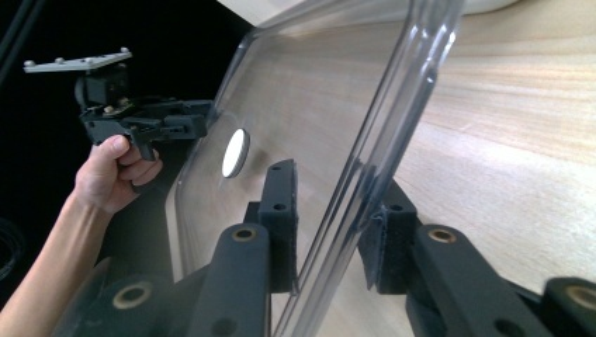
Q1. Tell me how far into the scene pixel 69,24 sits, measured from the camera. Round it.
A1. I'd estimate 35 in.

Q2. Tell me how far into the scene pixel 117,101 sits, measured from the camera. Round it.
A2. I'd estimate 14 in.

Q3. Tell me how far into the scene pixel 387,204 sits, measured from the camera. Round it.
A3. I'd estimate 3 in.

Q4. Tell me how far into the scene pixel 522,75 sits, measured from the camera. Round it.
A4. I'd estimate 4 in.

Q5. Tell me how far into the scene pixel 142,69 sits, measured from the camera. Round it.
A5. I'd estimate 39 in.

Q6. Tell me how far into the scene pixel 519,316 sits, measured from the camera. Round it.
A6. I'd estimate 2 in.

